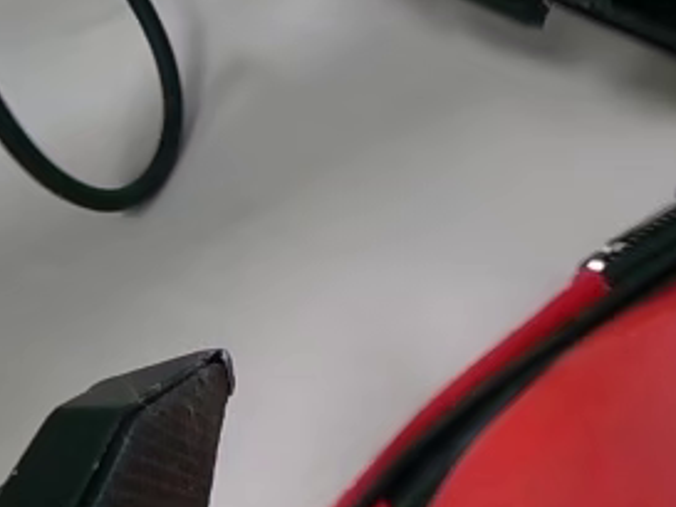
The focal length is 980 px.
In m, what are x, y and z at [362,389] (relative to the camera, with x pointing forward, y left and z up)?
(0.176, -0.005, -0.025)

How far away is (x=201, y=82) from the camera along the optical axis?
24.5 cm

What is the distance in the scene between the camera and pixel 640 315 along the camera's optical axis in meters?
0.165

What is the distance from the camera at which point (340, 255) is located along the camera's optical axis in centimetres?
20.1

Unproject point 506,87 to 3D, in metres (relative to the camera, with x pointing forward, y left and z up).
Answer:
(0.223, -0.039, 0.038)

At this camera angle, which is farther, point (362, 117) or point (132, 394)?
point (362, 117)

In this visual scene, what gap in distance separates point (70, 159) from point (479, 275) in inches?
4.13

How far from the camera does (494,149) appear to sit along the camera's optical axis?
8.30 inches

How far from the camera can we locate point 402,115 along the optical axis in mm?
225

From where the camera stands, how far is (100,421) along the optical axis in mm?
80

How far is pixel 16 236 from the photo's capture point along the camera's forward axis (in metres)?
0.224

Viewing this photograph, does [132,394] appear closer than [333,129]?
Yes

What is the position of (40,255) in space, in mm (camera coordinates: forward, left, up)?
(219, 63, -1)

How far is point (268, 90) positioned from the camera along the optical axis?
0.784ft

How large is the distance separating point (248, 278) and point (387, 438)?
5.1cm

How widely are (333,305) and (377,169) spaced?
0.038 meters

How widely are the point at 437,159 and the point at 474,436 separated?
0.073m

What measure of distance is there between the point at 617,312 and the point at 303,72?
0.107m

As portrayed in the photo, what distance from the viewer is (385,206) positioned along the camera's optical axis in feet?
0.680
